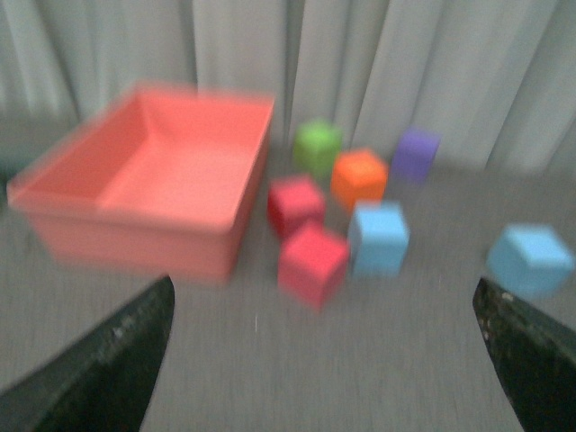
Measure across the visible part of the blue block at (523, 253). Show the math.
Physical span ≈ 9.7 cm
Edge pixels: (502, 232), (557, 287)
Span in pixels = √((557 - 502)² + (287 - 232)²) = 78 px
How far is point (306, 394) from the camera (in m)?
0.333
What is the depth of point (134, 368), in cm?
7.8
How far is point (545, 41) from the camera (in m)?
0.569
